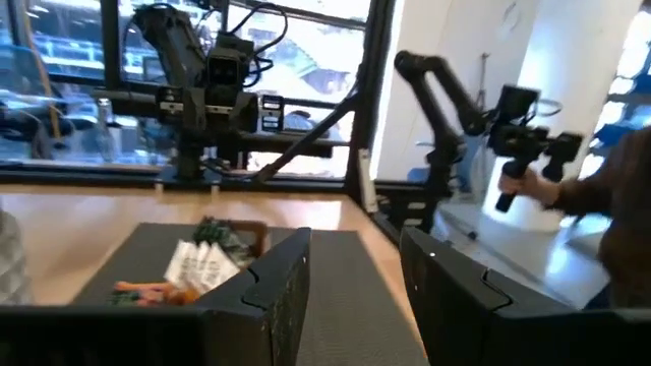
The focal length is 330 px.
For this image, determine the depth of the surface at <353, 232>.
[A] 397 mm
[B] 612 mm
B
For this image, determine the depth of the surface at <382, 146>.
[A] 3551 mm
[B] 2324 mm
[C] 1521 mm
A
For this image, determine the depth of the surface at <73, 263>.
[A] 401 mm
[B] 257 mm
A
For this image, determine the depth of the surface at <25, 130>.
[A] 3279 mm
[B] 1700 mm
B
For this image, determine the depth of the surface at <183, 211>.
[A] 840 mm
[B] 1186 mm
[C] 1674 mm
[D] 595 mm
D
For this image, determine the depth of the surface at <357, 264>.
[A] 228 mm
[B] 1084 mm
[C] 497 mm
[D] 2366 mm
C
